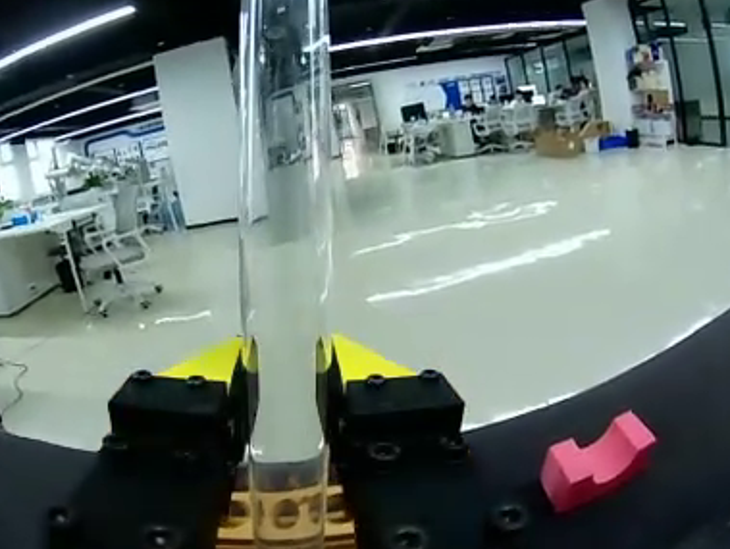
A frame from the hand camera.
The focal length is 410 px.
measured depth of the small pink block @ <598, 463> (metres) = 0.24
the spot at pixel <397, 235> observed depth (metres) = 3.50
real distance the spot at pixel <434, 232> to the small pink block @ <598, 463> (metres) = 3.28
